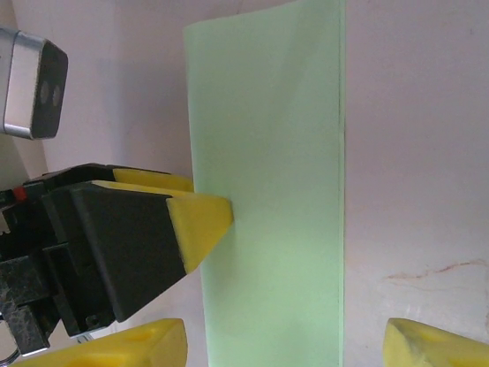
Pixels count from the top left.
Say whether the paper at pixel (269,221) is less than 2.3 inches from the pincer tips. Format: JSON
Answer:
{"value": false}
